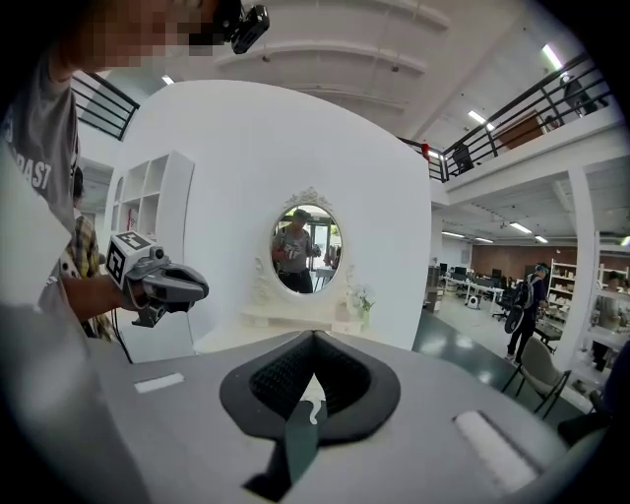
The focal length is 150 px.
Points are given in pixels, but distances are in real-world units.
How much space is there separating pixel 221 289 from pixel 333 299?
813mm

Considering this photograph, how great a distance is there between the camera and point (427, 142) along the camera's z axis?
326.2 centimetres

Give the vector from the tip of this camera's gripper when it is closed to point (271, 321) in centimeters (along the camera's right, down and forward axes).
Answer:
(-26.6, 36.1, 76.1)

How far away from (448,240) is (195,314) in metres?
6.184

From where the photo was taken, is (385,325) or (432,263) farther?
(432,263)

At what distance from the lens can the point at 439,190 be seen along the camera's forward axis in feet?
7.877

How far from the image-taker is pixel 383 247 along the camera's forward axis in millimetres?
966

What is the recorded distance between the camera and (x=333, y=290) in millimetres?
951

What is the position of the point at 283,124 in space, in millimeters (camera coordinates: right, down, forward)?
(-231, -979, 889)

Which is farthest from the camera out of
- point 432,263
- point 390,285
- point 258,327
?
point 432,263

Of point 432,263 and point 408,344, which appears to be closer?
point 408,344

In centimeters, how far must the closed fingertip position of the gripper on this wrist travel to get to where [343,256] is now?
84.2

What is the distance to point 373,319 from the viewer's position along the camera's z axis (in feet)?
3.241

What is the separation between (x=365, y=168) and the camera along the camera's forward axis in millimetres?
927

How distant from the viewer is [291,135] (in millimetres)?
895

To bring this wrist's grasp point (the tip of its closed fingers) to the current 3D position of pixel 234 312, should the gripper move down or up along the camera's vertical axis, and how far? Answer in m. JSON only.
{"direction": "down", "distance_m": 0.374}

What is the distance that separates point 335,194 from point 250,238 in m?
0.632

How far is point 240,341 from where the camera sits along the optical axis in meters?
0.686

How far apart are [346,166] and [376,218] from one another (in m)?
0.407

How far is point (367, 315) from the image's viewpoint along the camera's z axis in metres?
0.906

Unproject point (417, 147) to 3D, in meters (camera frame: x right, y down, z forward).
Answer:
(2.318, -2.438, 2.512)

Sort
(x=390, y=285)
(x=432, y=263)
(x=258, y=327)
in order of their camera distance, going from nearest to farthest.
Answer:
(x=258, y=327) → (x=390, y=285) → (x=432, y=263)

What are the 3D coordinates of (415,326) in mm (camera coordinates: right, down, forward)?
(835, 588, 1024)

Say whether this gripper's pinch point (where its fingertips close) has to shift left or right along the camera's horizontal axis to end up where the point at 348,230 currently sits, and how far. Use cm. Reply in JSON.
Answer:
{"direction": "right", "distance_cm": 22.8}

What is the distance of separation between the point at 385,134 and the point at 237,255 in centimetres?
146.0

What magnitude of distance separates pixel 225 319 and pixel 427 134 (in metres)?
5.946
